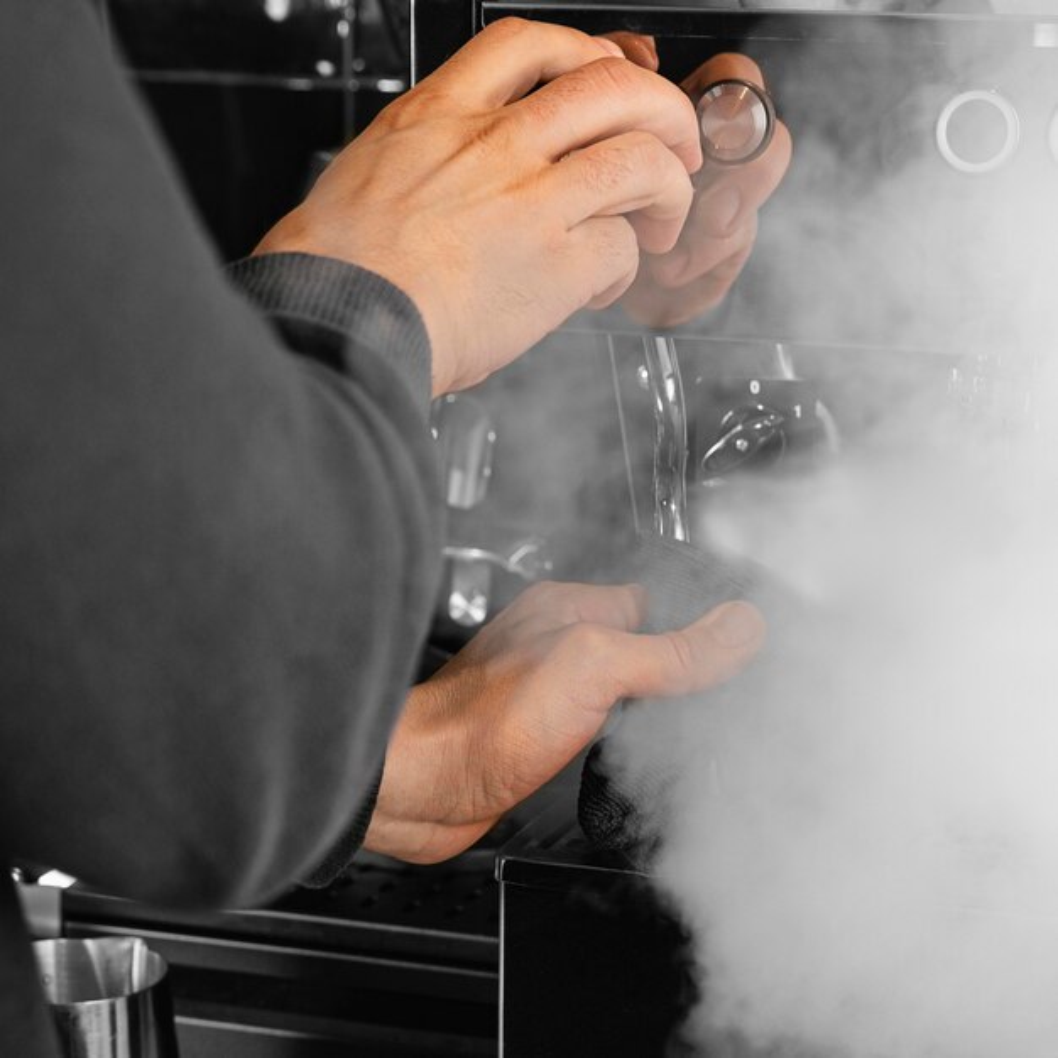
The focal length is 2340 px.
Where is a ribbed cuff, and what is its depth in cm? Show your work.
Pixel: (342, 306)
Endpoints: (244, 257), (430, 350)
Span in the image = sqrt((430 - 244)**2 + (350 - 257)**2) = 208 px
Physical span ~ 7.5 cm
Distance = focal length * physical span / span in the image = 2340 * 7.5 / 208 = 84.4 cm
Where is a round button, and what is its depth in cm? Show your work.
Pixel: (977, 130)
Endpoints: (945, 161), (1008, 102)
Span in the image = sqrt((1008 - 945)**2 + (161 - 102)**2) = 86 px
Physical span ~ 4.0 cm
Distance = focal length * physical span / span in the image = 2340 * 4.0 / 86 = 108.8 cm
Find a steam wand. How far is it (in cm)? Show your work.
Pixel: (668, 436)
Endpoints: (661, 335), (675, 539)
Span in the image = sqrt((675 - 661)**2 + (539 - 335)**2) = 204 px
Physical span ~ 11.3 cm
Distance = focal length * physical span / span in the image = 2340 * 11.3 / 204 = 129.6 cm
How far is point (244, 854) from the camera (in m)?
0.804
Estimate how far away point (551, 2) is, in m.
1.128
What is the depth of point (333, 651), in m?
0.802
